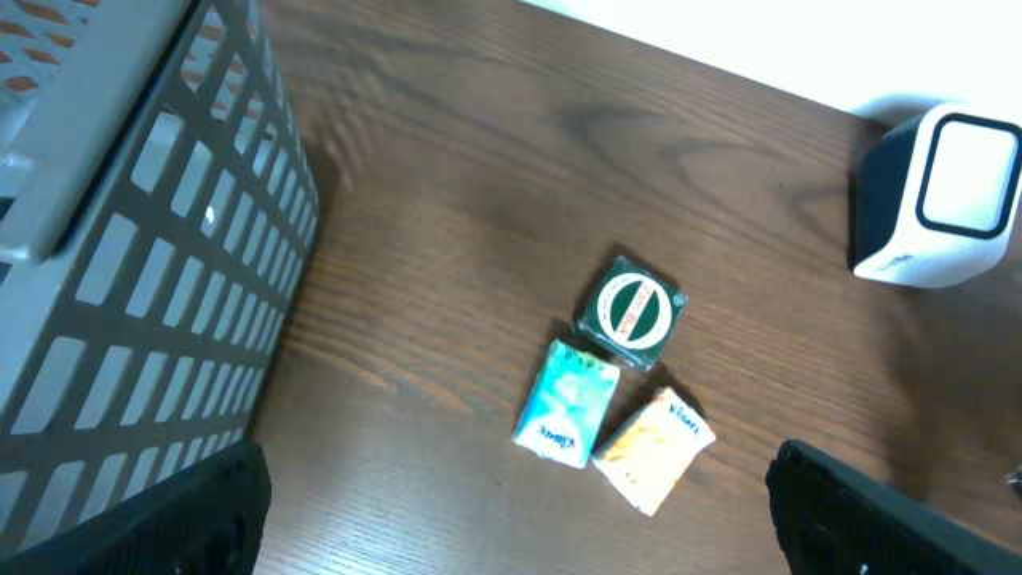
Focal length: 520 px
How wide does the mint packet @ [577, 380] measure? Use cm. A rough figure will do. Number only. 5
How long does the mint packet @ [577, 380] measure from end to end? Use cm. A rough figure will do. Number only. 8
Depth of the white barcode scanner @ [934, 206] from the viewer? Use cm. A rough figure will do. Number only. 37
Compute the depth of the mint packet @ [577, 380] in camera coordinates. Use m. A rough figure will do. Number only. 0.35
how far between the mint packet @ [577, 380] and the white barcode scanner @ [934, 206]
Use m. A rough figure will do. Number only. 0.29
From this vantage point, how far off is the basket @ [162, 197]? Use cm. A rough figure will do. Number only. 16
